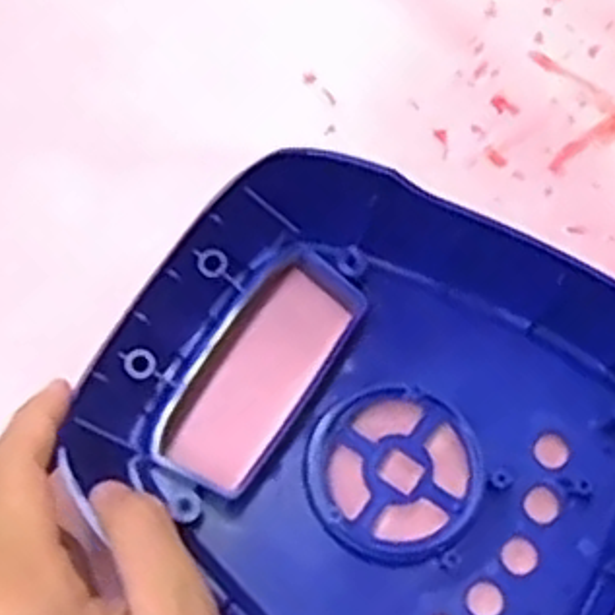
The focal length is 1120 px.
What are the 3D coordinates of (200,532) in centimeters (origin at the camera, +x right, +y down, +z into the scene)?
(-3.4, 7.2, 35.2)

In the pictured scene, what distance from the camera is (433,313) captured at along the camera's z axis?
0.379 metres

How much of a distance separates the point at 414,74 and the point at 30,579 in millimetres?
232

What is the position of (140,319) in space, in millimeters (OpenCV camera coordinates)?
(-52, 4, 345)

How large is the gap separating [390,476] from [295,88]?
0.473 ft

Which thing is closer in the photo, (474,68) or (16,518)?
(16,518)

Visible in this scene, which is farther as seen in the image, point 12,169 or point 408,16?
point 408,16

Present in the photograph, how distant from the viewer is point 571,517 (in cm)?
36.6

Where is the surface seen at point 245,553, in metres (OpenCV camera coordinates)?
(-0.020, 0.078, 0.353)

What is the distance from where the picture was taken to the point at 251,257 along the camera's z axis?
36.2cm

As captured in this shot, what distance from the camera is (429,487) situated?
0.357 m

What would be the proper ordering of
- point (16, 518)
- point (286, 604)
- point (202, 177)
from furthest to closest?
1. point (202, 177)
2. point (286, 604)
3. point (16, 518)

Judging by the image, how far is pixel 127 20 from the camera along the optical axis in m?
0.404

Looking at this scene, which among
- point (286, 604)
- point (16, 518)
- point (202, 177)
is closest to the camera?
point (16, 518)

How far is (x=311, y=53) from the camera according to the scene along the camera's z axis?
1.348 ft

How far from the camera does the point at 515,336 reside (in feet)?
1.260

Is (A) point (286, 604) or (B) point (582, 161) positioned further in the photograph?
(B) point (582, 161)

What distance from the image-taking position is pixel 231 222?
35.9cm

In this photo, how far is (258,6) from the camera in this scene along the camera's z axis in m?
0.415

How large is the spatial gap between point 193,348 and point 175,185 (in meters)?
0.065

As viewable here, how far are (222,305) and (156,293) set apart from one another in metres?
0.023

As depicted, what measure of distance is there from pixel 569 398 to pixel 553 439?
0.016m

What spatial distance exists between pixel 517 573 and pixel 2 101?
0.235 metres
